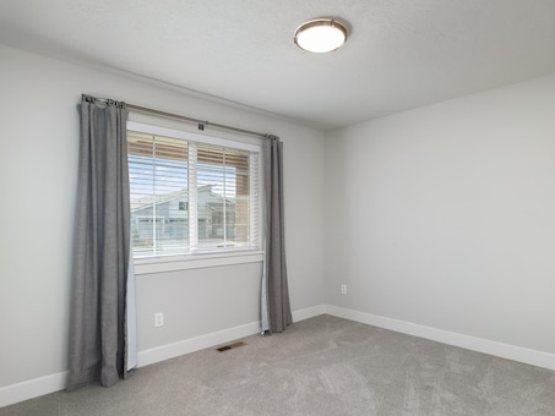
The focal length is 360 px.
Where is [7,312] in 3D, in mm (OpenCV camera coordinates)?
(-1838, 722, 2510)

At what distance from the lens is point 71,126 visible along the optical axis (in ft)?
9.27

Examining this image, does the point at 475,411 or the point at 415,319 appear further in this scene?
the point at 415,319

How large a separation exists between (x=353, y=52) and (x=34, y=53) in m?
2.28

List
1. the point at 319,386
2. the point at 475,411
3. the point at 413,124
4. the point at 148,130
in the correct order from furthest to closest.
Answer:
1. the point at 413,124
2. the point at 148,130
3. the point at 319,386
4. the point at 475,411

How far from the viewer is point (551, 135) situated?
113 inches

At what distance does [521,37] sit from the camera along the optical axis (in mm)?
2329

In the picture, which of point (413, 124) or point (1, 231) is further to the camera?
point (413, 124)

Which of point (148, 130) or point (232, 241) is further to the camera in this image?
point (232, 241)

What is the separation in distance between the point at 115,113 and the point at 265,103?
56.6 inches

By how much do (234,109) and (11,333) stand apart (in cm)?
270

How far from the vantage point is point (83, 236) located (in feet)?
8.92

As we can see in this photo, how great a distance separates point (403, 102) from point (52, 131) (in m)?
3.12

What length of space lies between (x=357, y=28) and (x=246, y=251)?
2.44 meters

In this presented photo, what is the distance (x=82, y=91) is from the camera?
2892mm

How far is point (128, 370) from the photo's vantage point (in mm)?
2846

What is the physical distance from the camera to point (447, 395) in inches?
94.5

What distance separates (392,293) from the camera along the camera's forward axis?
3980mm

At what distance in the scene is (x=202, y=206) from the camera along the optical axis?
11.8 ft

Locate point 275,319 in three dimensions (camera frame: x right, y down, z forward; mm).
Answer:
(-21, 1254, 3931)

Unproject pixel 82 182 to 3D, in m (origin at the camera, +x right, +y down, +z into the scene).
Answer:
(-1.45, -0.18, 2.76)

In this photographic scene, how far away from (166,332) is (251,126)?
228cm

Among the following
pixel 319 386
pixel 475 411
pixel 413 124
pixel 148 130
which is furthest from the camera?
pixel 413 124
